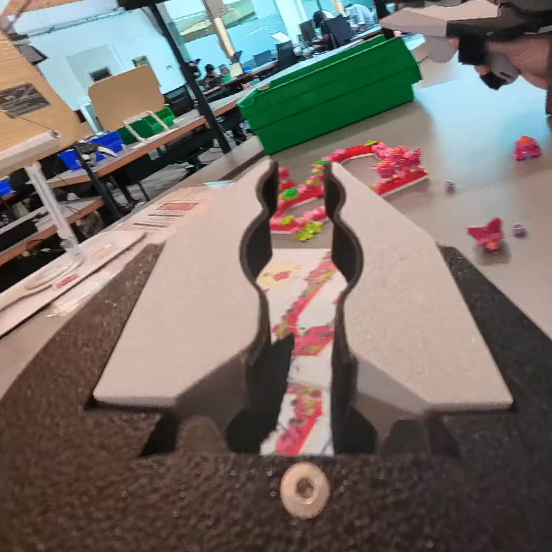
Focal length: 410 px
Query: Out of the surface at (218,452) and the open instruction booklet seen at (298,299), which is closer in?
Result: the surface at (218,452)
Query: Who's farther from the camera here, the flower seen at (526,148) or the small lilac stud seen at (519,230)?
Result: the flower
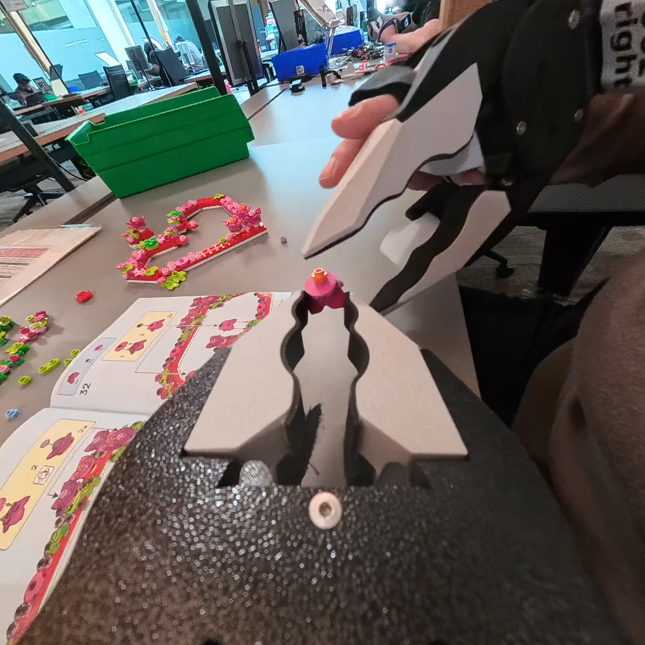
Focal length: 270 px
Query: Out of the bench seen at (307,167) and the open instruction booklet seen at (167,345), which is closer in?
Result: the open instruction booklet
Query: Who's farther from the camera here, the surface at (456,16) or the surface at (277,428)?
Result: the surface at (456,16)
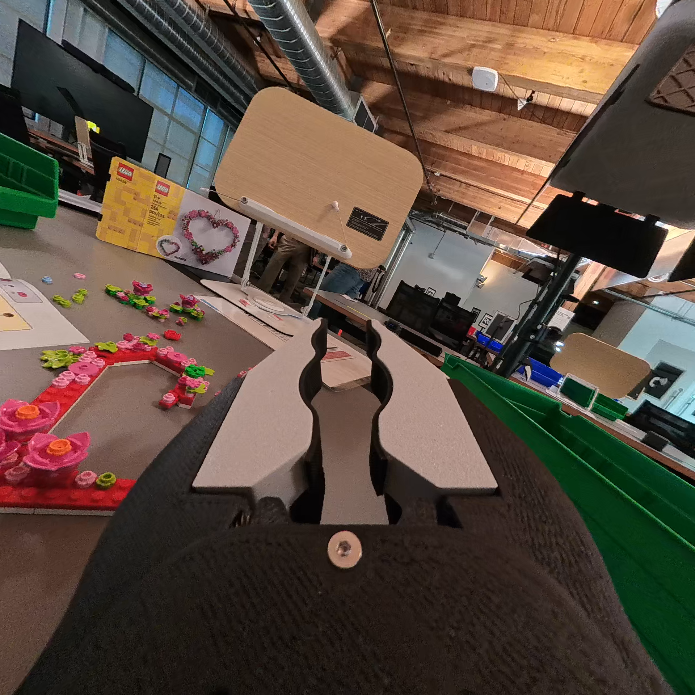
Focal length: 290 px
Query: Out of the green bin seen at (601,489) and the wooden book stand seen at (319,176), which is closer in?
Result: the green bin
Query: Who's farther from the camera here, the yellow set box seen at (150,214) or the surface at (119,29)?
Result: the surface at (119,29)
